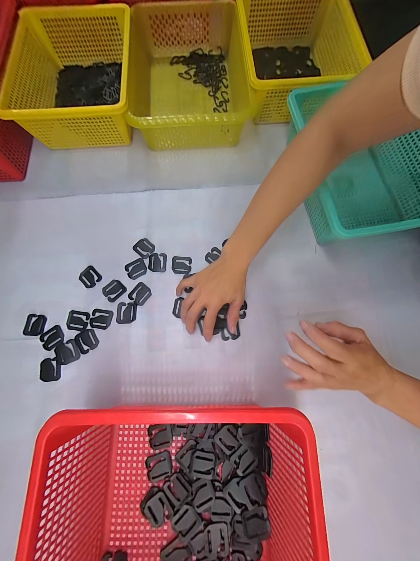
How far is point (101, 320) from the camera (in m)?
0.375
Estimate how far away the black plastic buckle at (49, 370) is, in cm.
35.4
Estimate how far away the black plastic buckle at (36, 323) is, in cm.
37.4
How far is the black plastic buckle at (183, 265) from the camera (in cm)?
40.4
